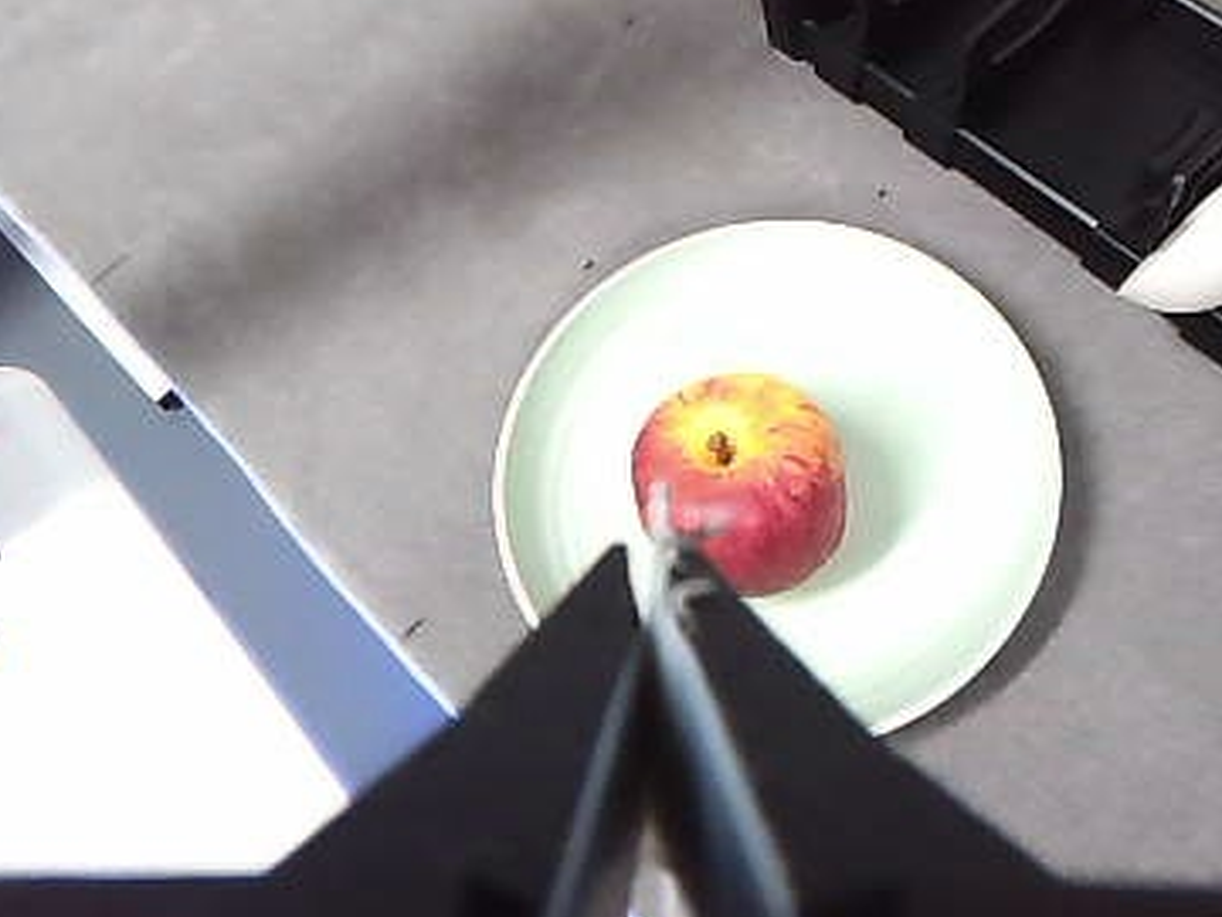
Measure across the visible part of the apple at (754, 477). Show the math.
Actual size ≈ 7.5 cm
Edge pixels: (663, 404), (838, 544)
Size in pixels = √((838 - 663)² + (544 - 404)²) = 224 px
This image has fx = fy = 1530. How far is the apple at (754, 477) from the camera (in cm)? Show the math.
Depth = focal length × actual size / size in pixels = 1530 × 7.5 / 224 = 51.2 cm
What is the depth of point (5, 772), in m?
0.559
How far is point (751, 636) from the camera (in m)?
0.110
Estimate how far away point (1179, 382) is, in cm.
55.6
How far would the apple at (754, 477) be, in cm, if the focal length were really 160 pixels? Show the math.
Depth = focal length × actual size / size in pixels = 160 × 7.5 / 224 = 5.4 cm
